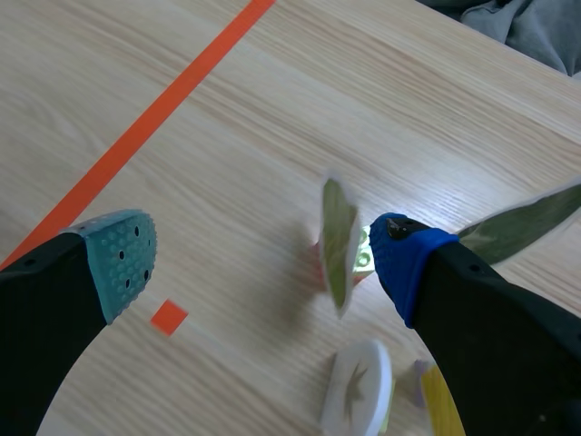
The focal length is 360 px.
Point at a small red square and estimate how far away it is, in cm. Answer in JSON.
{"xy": [170, 315], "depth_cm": 26.5}
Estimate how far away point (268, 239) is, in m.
0.293
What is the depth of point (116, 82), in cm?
32.9
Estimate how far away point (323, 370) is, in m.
0.264
